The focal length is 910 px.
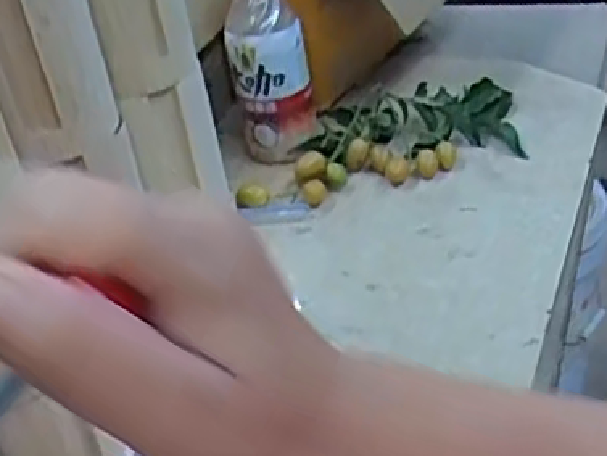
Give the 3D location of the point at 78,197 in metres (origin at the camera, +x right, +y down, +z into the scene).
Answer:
(-0.046, -0.006, 0.193)

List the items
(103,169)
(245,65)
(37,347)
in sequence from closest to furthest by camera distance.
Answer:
1. (37,347)
2. (103,169)
3. (245,65)

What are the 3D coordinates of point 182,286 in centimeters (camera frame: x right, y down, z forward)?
(-2.5, 1.2, 19.5)

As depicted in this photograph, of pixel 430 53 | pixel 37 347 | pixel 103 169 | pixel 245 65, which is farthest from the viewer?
pixel 430 53

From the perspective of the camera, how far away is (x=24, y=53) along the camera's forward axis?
46.7 centimetres

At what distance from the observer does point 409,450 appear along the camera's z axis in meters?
0.223

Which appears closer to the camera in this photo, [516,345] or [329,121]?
[516,345]

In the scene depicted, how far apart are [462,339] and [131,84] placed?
27.2cm

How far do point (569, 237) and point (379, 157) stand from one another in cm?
18.9

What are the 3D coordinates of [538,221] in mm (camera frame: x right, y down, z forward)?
(191, -5, 728)

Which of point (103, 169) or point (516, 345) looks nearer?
point (103, 169)

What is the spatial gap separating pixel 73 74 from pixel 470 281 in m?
0.330

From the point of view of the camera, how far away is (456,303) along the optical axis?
65.5 cm

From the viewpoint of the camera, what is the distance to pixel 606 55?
1.087m

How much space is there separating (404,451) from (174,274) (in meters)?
0.074

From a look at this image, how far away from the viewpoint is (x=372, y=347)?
0.634 meters

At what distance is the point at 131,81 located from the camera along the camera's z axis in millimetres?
543

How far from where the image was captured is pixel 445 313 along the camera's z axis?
2.122 ft

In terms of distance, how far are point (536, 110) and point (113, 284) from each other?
29.26 inches

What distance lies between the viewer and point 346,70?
2.958 ft

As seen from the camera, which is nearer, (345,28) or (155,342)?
(155,342)

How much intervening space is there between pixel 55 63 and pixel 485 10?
75.6cm

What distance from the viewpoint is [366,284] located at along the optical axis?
683mm
